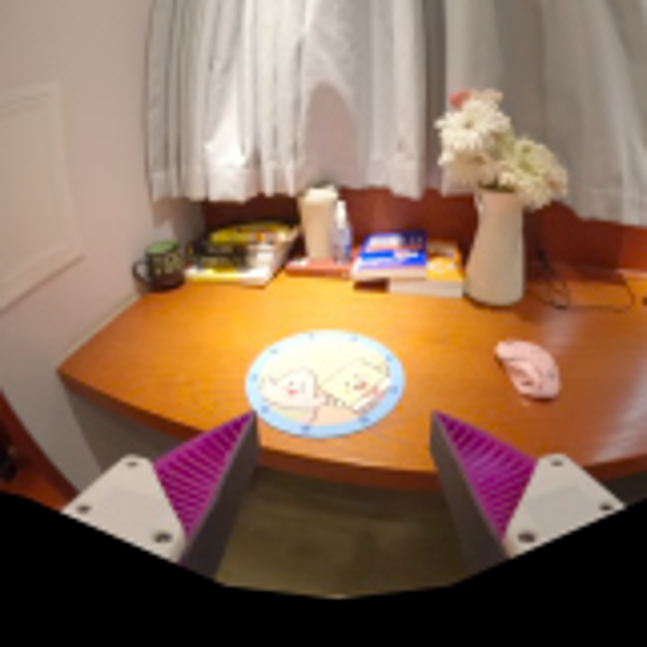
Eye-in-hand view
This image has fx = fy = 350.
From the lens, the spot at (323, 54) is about 52 cm away.
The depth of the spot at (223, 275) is 76 cm.
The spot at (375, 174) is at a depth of 73 cm.
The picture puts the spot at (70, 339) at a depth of 55 cm.
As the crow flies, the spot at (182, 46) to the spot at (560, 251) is 103 cm.
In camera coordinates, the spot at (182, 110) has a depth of 61 cm.
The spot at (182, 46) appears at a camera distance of 54 cm.
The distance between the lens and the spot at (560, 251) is 72 cm.
